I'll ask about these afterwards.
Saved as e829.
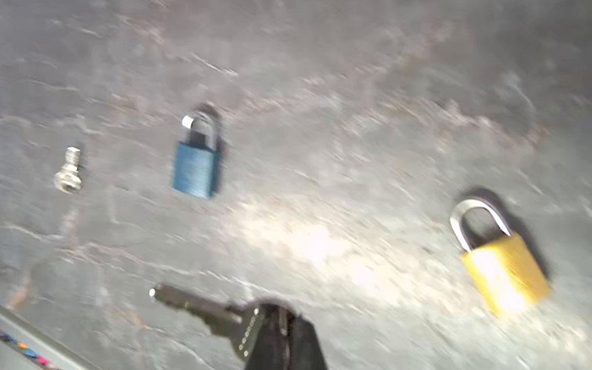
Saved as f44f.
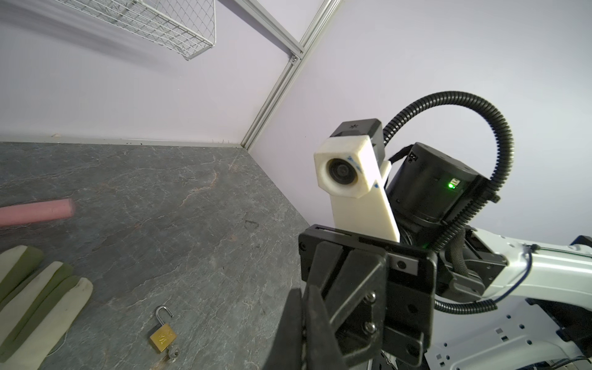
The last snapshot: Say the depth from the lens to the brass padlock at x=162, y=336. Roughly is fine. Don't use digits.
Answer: eleven inches
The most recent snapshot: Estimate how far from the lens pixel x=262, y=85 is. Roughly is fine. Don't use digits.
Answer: twenty-nine inches
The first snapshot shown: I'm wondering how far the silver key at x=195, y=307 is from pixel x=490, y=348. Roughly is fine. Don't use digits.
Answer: six inches
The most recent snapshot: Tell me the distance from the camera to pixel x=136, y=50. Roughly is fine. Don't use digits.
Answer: sixteen inches
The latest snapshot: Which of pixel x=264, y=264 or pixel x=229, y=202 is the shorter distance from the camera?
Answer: pixel x=264, y=264
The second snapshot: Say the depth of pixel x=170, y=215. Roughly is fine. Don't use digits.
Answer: seventeen inches
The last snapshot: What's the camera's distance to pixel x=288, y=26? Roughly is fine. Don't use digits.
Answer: twenty-five inches
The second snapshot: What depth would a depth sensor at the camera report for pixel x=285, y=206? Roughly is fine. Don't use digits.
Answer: twenty-nine inches
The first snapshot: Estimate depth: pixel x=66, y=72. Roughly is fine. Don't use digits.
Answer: eleven inches
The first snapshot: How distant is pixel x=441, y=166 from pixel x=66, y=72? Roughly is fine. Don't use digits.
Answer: nine inches
